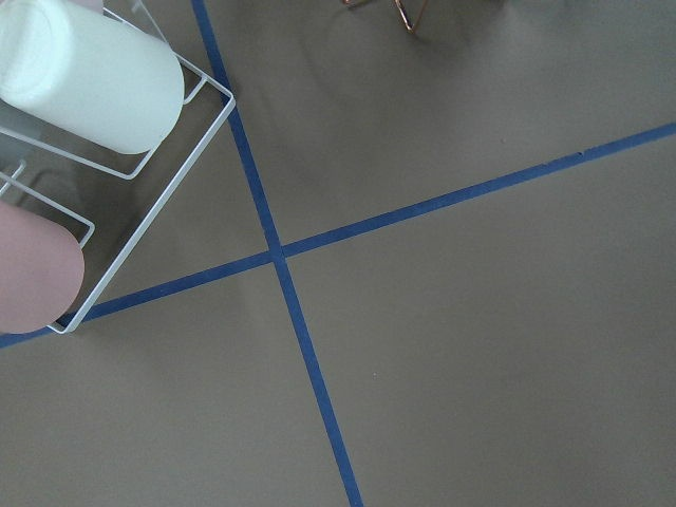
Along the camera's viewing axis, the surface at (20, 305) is 28.9 cm out.
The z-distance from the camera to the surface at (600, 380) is 40.1 cm.
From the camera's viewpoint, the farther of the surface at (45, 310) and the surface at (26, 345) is the surface at (26, 345).
